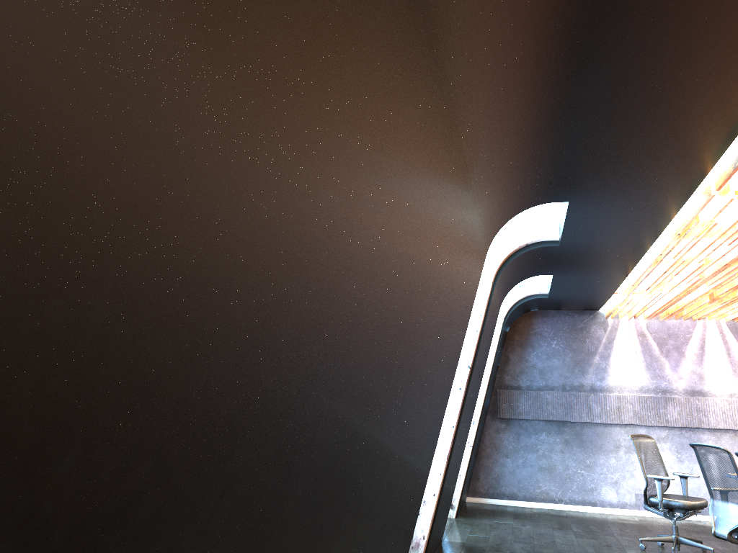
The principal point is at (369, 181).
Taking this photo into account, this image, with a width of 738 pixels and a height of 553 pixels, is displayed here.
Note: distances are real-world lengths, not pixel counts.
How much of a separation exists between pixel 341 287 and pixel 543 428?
9693 mm

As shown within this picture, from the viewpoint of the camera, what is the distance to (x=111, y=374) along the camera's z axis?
2.89 feet

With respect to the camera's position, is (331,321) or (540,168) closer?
(331,321)

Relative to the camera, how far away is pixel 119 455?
941 mm

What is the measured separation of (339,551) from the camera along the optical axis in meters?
2.42

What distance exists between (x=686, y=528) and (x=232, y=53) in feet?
33.5

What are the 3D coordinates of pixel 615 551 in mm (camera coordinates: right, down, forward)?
(2747, 4122, 7033)

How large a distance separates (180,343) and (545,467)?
10452 millimetres

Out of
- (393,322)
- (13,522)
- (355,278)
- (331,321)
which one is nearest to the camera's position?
(13,522)

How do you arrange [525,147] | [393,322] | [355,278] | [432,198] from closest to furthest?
1. [355,278]
2. [393,322]
3. [432,198]
4. [525,147]

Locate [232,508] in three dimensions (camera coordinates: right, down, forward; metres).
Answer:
(-0.30, 0.71, 1.38)

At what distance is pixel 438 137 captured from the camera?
2.49 meters

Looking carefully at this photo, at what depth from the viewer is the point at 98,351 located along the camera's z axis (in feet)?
2.77

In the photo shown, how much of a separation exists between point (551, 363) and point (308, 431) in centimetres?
962

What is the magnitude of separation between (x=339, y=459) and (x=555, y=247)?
475cm

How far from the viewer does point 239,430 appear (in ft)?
4.34

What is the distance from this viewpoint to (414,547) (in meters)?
5.68

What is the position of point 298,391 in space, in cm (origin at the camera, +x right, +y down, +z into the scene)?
(-18, 53, 161)

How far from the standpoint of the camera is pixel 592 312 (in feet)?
34.9

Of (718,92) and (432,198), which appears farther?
(718,92)

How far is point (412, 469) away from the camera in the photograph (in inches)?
148

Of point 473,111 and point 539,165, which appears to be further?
point 539,165

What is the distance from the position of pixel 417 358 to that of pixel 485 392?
6.49m
